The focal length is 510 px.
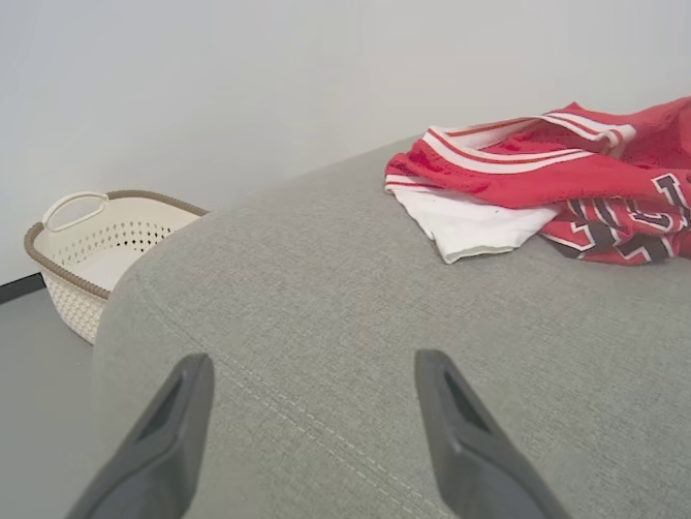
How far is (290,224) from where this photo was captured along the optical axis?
393 millimetres

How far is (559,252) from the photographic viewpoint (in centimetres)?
37.3

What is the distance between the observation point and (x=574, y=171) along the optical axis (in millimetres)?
378

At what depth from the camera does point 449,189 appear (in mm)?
422

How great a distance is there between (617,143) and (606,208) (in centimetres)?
6.0

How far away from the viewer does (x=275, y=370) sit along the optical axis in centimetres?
29.5

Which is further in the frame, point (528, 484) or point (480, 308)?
point (480, 308)

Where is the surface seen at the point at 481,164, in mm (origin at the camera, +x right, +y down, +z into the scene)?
(110, -77, 418)

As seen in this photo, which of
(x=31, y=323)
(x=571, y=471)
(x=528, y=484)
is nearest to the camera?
(x=528, y=484)

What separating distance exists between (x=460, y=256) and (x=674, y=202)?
0.142 meters

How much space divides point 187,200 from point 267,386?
0.775 meters

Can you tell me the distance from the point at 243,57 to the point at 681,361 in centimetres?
85.6

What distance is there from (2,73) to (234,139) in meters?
0.408

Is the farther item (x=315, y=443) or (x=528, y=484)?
(x=315, y=443)

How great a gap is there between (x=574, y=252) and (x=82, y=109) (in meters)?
0.756

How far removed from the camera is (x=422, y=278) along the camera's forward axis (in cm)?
34.4

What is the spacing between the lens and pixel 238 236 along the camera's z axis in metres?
0.384

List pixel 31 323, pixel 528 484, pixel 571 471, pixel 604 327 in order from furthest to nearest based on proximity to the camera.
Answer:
pixel 31 323 > pixel 604 327 > pixel 571 471 > pixel 528 484

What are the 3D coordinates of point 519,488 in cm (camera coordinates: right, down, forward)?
(2.4, 3.1, 6.9)

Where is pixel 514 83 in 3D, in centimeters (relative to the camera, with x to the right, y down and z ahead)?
(25.3, -26.4, 77.8)

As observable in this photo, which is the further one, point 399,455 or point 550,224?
point 550,224

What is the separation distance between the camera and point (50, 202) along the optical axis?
823 millimetres

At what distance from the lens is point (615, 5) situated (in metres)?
0.655
